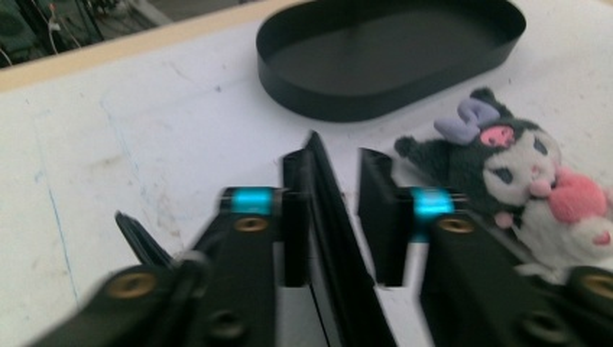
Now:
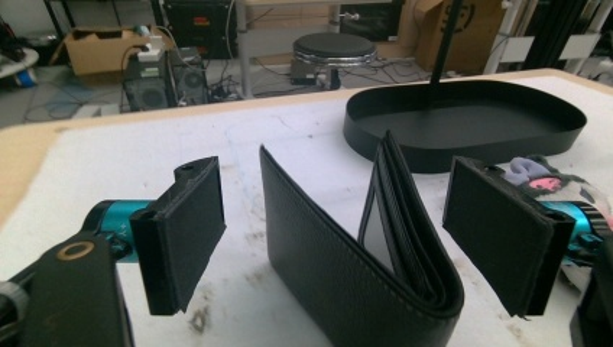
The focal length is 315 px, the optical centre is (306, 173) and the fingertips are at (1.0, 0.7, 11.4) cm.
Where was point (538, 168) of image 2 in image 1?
[488, 112]
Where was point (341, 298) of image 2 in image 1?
out of view
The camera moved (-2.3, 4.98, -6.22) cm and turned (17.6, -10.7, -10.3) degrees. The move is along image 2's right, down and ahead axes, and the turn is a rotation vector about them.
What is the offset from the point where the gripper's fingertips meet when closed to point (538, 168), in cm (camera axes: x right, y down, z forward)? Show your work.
Same point in image 1: (488, 112)
Lens distortion: small
Corrected for the turn = (488, 112) rotated by (-17.6, 10.7, 10.3) degrees = (578, 252)
Shift in y = 252 - 168 = 84 px
Pixels from centre = 252 - 173 = 79 px
Depth = (focal length * move down - pixels from centre * move ahead) / shift = (315 * 4.98 - 79 * (-6.22)) / 84 = (1568.7 - (-491.38)) / 84 = 2060.08 / 84 = 24.5 cm
Right of the camera: about 18.2 cm
Down from the camera: about -0.4 cm
Offset = (right, down, depth) - fingertips = (18.2, -0.4, 24.5) - (1.0, 0.7, 11.4) = (17.2, -1.1, 13.1) cm
Between the fingers? no
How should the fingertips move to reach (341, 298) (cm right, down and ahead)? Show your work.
Same point in image 1: out of view, so can't triangulate
Depth: about 13.6 cm
Right of the camera = (x - centre x) * depth / focal length = (341 - 306) * 13.6 / 315 = 1.5 cm
Down from the camera = (y - centre y) * depth / focal length = (298 - 173) * 13.6 / 315 = 5.4 cm
Offset = (right, down, depth) - fingertips = (1.5, 5.4, 13.6) - (1.0, 0.7, 11.4) = (0.5, 4.7, 2.2) cm
Between the fingers? no
